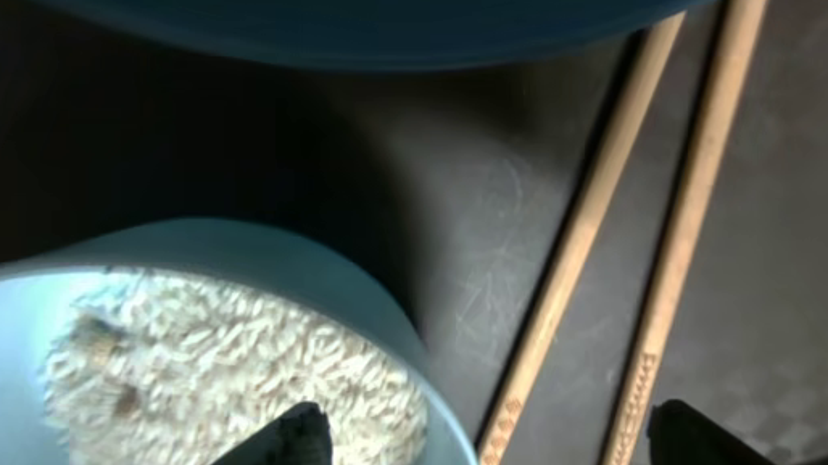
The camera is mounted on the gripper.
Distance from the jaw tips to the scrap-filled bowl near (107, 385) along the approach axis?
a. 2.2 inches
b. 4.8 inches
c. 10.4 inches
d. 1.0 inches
d
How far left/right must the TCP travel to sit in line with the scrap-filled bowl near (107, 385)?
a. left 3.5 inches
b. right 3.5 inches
a
